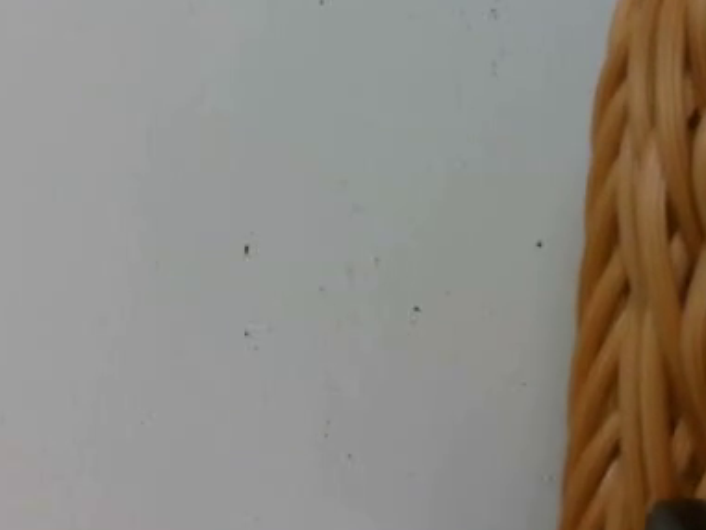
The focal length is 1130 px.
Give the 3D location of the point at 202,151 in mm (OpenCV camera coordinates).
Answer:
(-26, -20, 196)

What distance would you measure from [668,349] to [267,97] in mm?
89

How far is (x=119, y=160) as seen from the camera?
7.45 inches

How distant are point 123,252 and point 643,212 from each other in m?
0.088

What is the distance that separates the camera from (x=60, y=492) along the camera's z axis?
0.185 meters

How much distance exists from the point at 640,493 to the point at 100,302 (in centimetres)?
9.2

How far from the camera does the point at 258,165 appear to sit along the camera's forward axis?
7.80 inches

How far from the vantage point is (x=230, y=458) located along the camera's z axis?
0.643 feet

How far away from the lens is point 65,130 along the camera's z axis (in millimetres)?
185

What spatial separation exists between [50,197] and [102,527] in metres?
0.055

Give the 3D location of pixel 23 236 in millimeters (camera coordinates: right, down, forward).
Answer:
(-53, -5, 182)

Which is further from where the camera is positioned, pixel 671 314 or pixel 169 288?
pixel 169 288

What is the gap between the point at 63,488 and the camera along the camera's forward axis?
18.6 centimetres

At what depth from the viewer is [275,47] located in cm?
20.0

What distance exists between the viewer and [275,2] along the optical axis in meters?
0.200

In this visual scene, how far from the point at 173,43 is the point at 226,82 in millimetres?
11

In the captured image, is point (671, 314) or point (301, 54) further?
point (301, 54)

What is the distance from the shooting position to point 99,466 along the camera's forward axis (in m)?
0.188

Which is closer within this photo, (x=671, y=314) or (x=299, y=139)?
(x=671, y=314)

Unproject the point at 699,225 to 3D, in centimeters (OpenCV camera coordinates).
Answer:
(4.3, -0.5, 14.0)

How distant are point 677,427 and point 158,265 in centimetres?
9.1
